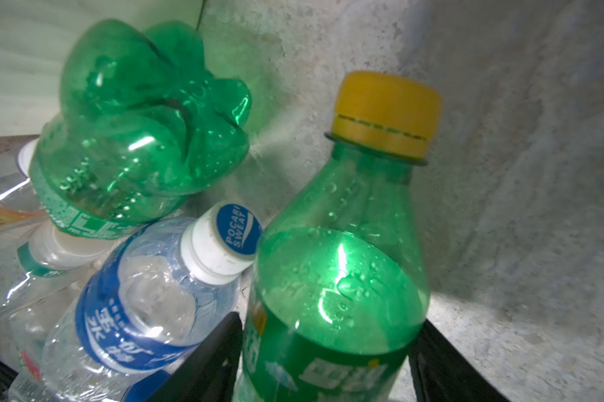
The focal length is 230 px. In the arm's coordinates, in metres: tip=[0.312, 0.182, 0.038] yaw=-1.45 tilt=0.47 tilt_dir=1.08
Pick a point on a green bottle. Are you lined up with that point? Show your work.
Green bottle: at (144, 137)
Where the gripper would land: (343, 281)
Offset right in the picture: about -0.050 m
Offset up in the picture: about 0.070 m
Picture right, in the arm's axes = (cos(yaw), sin(yaw)) = (cos(-1.45), sin(-1.45)) = (0.121, -0.993)
Picture up, in the arm's axes = (-sin(yaw), cos(yaw)) = (0.993, 0.121)
Move = offset right * picture right + offset up * picture up = -0.050 * (0.121, -0.993) + 0.070 * (0.993, 0.121) = (0.063, 0.058) m
Target = tip + move = (0.312, 0.182) + (0.063, 0.058) = (0.375, 0.240) m
Distance to move = sqrt(0.063^2 + 0.058^2) = 0.086 m
Lined up (within 0.02 m)? 0.086 >= 0.02, so no
